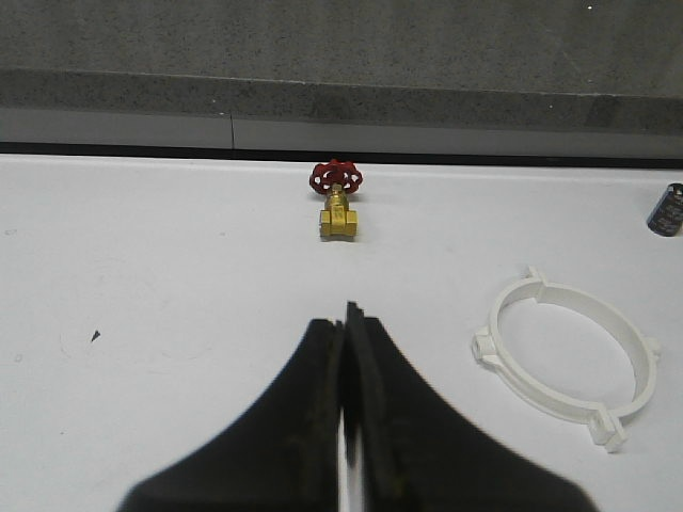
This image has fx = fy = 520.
[request] Work out how far the spot at 660,330 is from the camera's viewpoint. (in centimetres)
[reply] 44.0 centimetres
[request] Looking at this photo, what's the depth of the spot at 217,18? (in centimetres)
[reply] 55.1 centimetres
[request] What depth would a depth sensor at the camera report for the spot at 607,408? (in centimetres)
[reply] 38.3 centimetres
